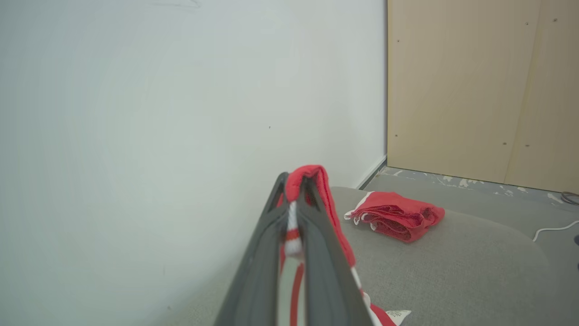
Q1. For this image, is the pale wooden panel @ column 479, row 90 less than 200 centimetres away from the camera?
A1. Yes.

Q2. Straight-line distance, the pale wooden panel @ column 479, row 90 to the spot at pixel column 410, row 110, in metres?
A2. Looks like 0.309 metres.

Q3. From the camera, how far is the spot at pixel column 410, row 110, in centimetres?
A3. I'd say 119.2 centimetres.

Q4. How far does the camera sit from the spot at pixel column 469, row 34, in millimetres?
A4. Maybe 904 millimetres.

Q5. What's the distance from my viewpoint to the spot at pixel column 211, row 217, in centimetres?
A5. Roughly 54.6 centimetres from the viewpoint.

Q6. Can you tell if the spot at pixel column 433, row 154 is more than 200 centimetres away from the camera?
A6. No.

